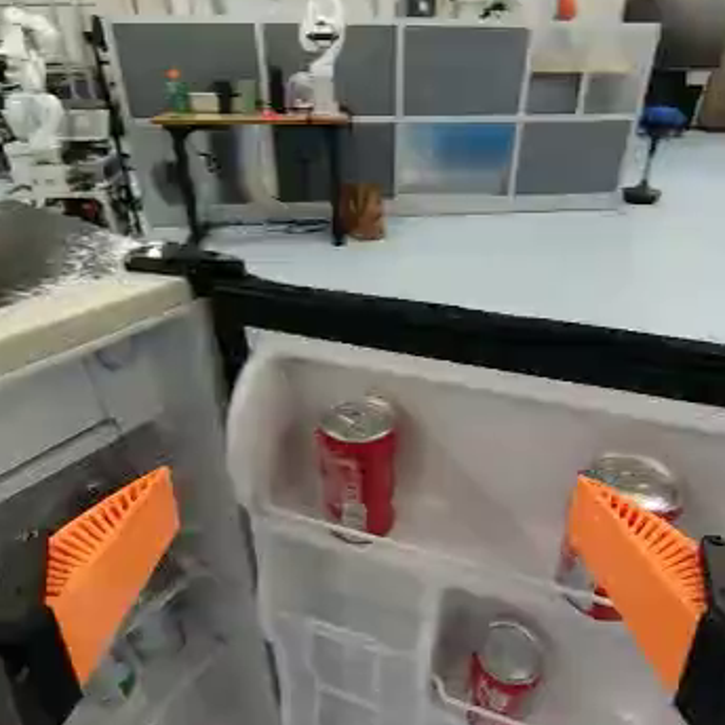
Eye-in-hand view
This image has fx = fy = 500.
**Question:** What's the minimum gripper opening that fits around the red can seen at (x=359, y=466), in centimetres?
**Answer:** around 5.4 centimeters

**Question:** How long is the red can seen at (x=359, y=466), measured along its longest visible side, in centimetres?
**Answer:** around 9.7 centimeters

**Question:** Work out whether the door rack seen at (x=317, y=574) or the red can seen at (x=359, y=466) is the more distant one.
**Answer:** the door rack

